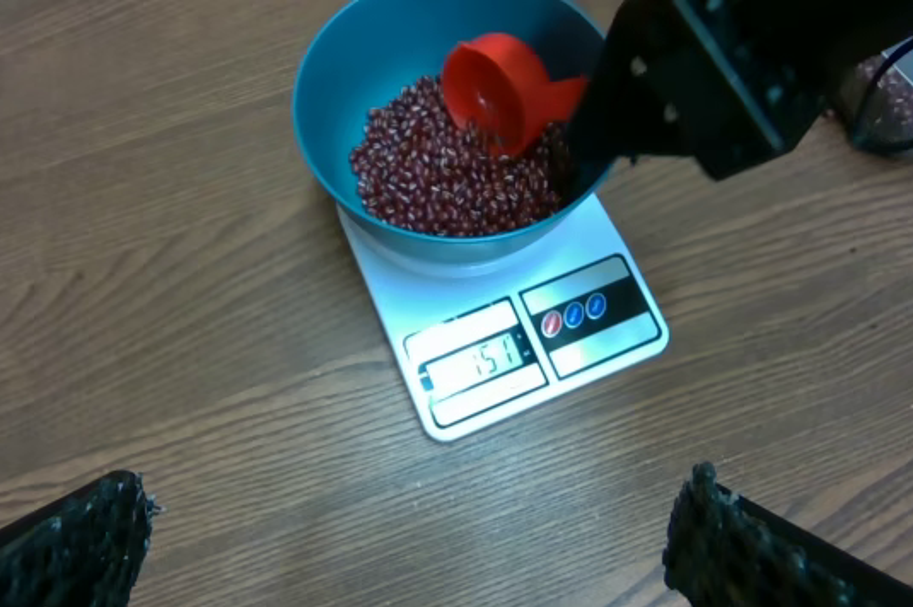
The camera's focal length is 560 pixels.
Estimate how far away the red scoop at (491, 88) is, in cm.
30.1
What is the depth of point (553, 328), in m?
0.32
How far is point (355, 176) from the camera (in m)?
0.33
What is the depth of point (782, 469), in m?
0.30
